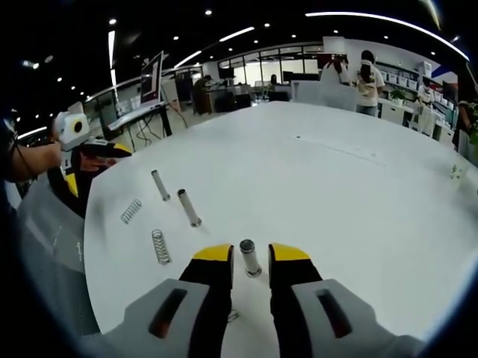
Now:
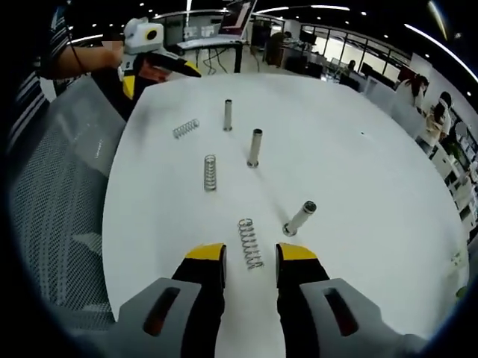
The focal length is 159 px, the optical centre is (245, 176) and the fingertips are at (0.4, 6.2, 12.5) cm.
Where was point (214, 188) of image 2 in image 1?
[168, 260]
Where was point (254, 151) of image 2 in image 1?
[188, 210]
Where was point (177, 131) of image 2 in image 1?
[125, 216]
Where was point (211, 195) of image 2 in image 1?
[168, 267]
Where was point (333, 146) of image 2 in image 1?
[272, 166]
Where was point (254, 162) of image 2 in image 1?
[196, 221]
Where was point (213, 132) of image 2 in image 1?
[154, 206]
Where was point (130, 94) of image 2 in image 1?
[75, 192]
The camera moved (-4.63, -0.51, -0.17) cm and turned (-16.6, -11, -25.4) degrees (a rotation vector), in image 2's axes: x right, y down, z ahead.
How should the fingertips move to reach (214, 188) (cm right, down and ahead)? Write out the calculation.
In image 1: (168, 260)
Lens distortion: too large to triangulate
Depth ≈ 19.2 cm
Right of the camera = (x - centre x) · depth / focal length = (214 - 245) · 19.2 / 159 = -3.7 cm
Down from the camera = (y - centre y) · depth / focal length = (188 - 176) · 19.2 / 159 = 1.4 cm
From the fingertips = (right, down, depth) - fingertips = (-3.7, 1.4, 19.2) - (0.4, 6.2, 12.5) = (-4.1, -4.8, 6.7) cm
Is that point where the fingertips would close? no
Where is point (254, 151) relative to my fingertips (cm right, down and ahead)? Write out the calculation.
In image 1: (188, 210)
Lens distortion: too large to triangulate
Depth ≈ 20.1 cm
Right of the camera = (x - centre x) · depth / focal length = (254 - 245) · 20.1 / 159 = 1.1 cm
Down from the camera = (y - centre y) · depth / focal length = (151 - 176) · 20.1 / 159 = -3.2 cm
From the fingertips = (right, down, depth) - fingertips = (1.1, -3.2, 20.1) - (0.4, 6.2, 12.5) = (0.7, -9.4, 7.6) cm
Is that point where the fingertips would close? no
